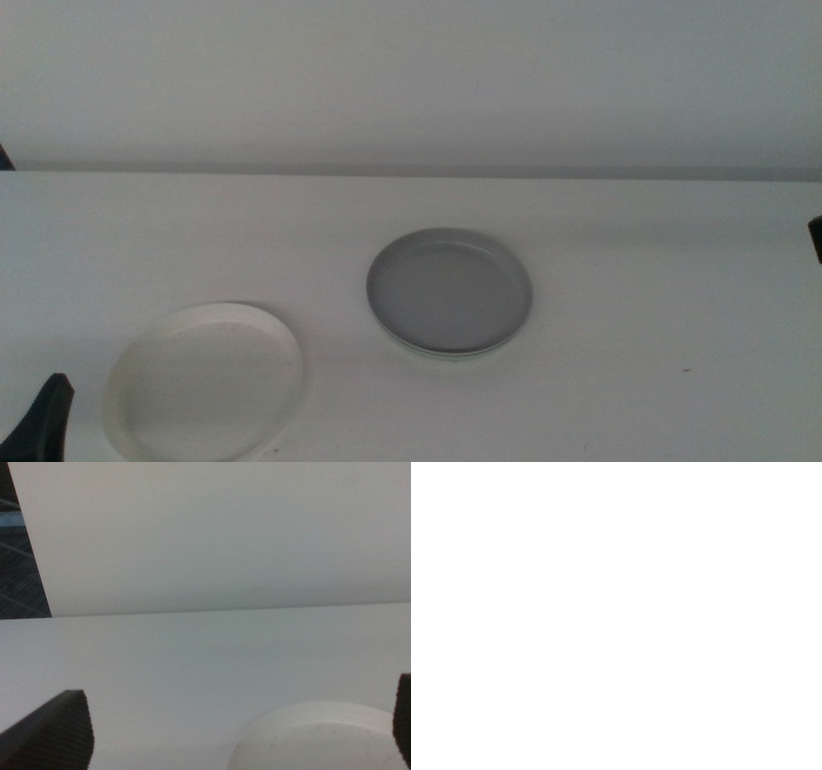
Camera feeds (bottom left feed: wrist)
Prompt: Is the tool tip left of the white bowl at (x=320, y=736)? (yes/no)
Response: yes

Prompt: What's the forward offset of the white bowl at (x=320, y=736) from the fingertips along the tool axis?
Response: 190 millimetres

